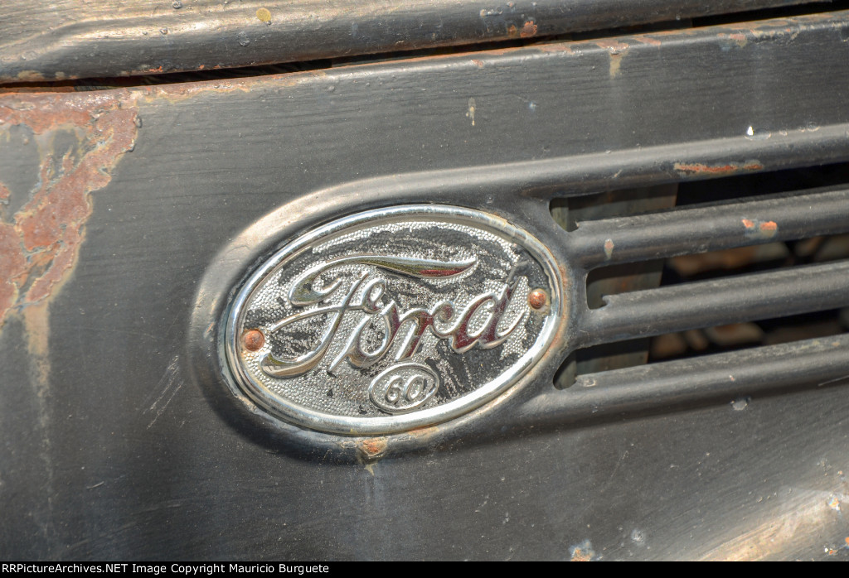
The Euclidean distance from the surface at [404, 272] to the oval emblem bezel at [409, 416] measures 1.7 inches.
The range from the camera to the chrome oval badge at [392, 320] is 10.7 inches.
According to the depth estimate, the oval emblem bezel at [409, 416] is 11.2 inches from the camera.
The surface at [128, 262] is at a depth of 10.0 inches.
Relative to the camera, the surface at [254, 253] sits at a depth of 10.1 inches.
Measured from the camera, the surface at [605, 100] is 10.5 inches away.
